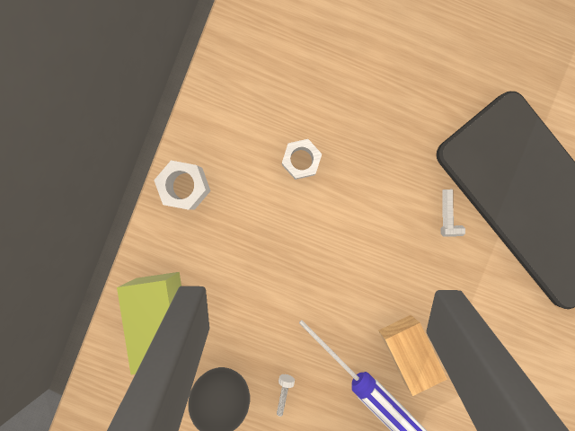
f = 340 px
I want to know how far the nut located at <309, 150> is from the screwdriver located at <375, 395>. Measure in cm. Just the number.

18.3

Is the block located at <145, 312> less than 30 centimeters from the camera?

yes

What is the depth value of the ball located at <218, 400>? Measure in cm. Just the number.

22.0

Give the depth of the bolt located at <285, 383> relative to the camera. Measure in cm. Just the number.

24.9

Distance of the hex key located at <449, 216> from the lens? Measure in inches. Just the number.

9.9

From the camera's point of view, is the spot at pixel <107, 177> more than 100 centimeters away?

no

